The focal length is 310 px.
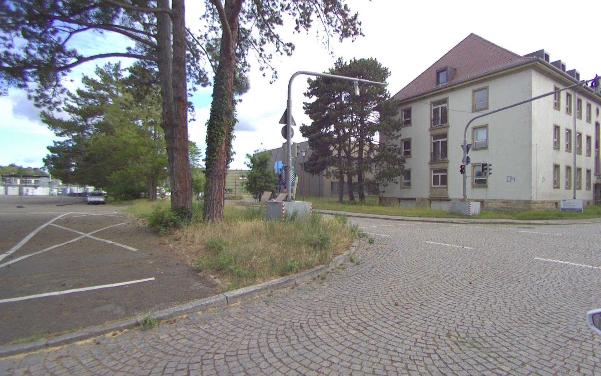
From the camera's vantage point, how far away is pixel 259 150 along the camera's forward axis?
41.7 meters

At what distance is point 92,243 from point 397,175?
3384 centimetres

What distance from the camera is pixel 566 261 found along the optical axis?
683 cm

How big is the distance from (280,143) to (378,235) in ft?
17.6

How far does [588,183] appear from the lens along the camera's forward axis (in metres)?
34.4

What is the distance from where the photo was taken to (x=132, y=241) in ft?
26.3

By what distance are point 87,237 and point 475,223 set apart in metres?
15.9

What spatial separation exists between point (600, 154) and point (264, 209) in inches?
1768

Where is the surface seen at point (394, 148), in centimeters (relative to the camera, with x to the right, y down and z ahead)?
(1023, -446, 3442)

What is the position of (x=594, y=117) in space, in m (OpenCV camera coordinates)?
(33.49, -8.02, 35.40)

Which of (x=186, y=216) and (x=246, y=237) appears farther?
(x=186, y=216)

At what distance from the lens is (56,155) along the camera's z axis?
117ft

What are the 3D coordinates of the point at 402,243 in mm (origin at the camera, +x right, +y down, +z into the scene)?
(2955, 1512, 9176)

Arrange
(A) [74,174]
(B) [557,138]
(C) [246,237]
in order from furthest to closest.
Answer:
(A) [74,174] > (B) [557,138] > (C) [246,237]

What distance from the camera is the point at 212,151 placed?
10.4 meters

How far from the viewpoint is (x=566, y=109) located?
30652 mm

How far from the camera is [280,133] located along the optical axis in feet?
42.1

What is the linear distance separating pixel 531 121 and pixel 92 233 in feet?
103

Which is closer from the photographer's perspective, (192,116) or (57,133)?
(192,116)

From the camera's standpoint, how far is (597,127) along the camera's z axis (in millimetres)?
36059

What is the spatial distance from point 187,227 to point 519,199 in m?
27.6

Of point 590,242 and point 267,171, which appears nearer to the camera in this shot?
point 590,242

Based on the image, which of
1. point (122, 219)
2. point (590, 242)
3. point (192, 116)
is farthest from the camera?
point (192, 116)
